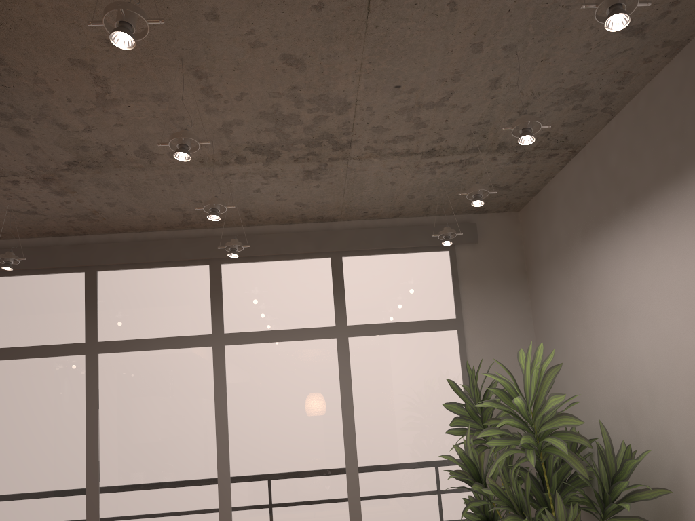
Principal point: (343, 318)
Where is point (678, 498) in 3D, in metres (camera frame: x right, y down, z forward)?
(1.78, 0.96, 3.18)

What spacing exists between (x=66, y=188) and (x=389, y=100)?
229 centimetres

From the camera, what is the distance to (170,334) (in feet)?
16.1

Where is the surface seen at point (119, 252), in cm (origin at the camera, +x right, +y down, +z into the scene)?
(-185, -55, 496)

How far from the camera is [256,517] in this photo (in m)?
4.72

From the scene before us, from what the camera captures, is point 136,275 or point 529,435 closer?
point 529,435

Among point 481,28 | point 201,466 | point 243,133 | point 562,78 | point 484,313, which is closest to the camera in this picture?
point 481,28

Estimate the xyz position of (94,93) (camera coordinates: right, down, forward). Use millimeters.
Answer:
(-1208, -1097, 2914)

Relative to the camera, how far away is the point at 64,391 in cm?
480

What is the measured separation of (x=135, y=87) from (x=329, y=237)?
239 centimetres

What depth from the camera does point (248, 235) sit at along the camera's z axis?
5.03m

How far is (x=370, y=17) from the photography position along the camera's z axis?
2.51 m

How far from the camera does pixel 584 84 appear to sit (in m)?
3.17

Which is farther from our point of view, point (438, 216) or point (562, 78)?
point (438, 216)

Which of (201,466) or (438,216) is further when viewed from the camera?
(438,216)

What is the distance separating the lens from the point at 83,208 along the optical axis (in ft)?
14.5

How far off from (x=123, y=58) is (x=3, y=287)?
9.91ft

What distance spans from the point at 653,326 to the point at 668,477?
2.70 ft

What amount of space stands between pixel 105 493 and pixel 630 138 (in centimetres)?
443

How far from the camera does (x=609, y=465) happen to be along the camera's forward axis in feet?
10.4

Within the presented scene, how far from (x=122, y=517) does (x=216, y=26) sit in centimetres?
372

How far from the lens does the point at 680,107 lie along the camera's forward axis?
2.95 meters

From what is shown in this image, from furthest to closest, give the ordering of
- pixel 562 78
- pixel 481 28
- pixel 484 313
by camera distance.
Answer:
pixel 484 313, pixel 562 78, pixel 481 28
